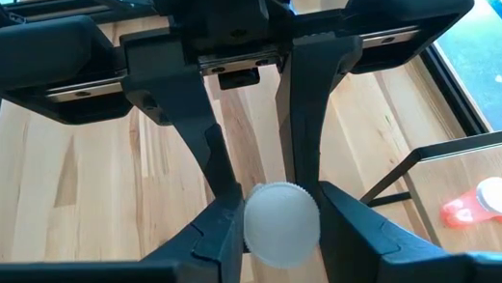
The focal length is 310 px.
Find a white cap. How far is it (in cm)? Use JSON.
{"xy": [281, 213], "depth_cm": 10.2}
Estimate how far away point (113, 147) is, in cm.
48.2
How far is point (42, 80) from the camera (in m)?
0.12
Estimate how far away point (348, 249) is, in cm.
7.4
